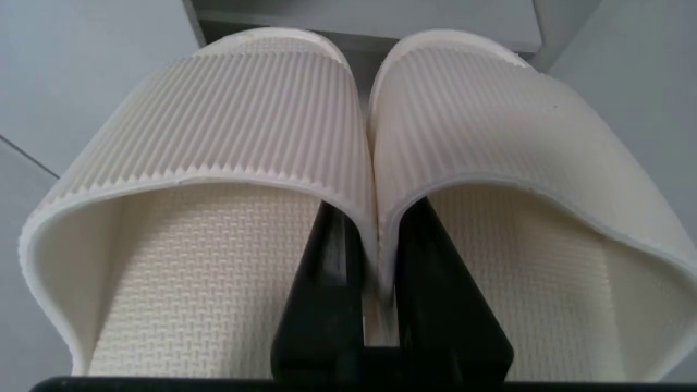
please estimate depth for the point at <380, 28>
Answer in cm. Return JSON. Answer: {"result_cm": 29.7}
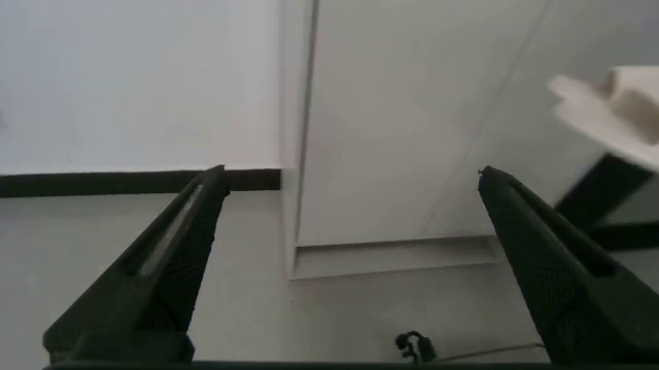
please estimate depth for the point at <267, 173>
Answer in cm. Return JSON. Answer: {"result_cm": 88.0}
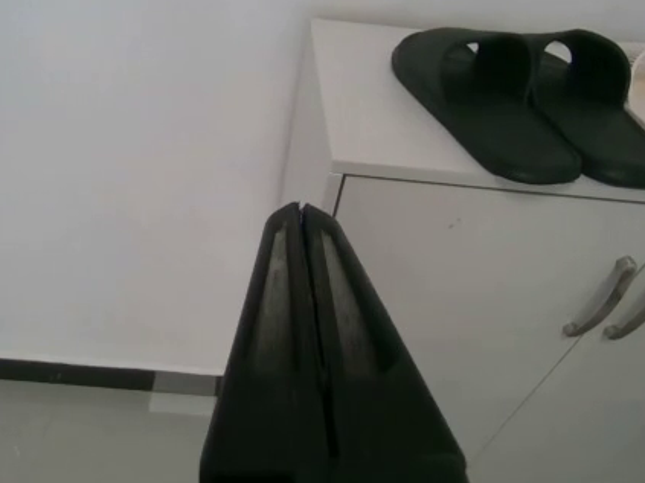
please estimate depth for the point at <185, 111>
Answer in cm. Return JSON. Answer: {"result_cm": 62.5}
